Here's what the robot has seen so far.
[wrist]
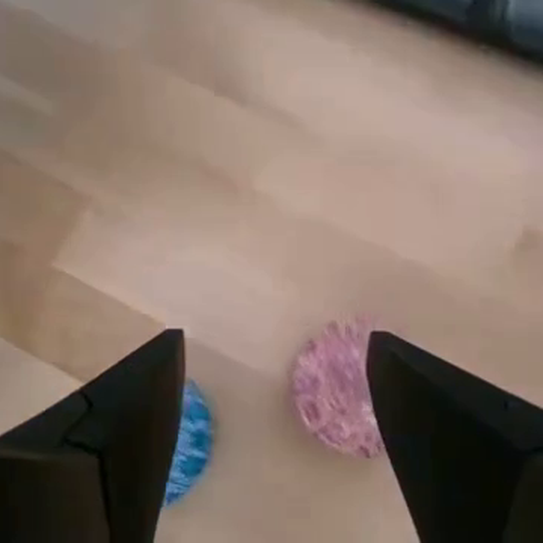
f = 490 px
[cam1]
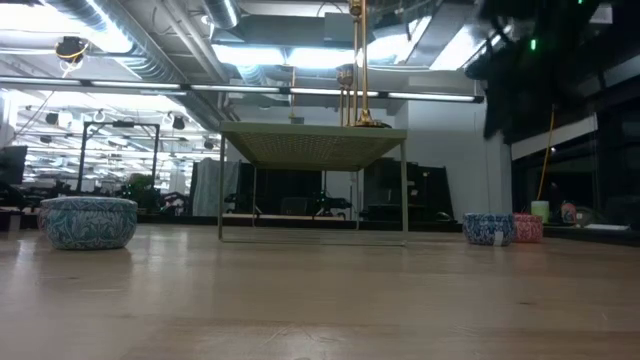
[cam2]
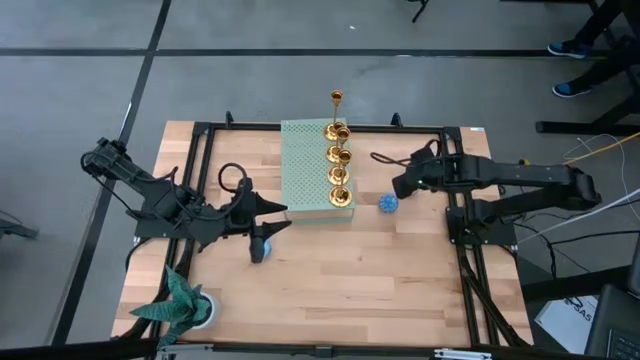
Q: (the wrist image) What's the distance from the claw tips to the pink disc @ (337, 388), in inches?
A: 6.5 inches
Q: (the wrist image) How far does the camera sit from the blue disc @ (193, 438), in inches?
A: 9.0 inches
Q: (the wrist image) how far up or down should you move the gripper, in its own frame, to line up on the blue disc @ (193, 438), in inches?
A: 3.8 inches down
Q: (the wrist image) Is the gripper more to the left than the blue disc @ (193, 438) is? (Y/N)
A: N
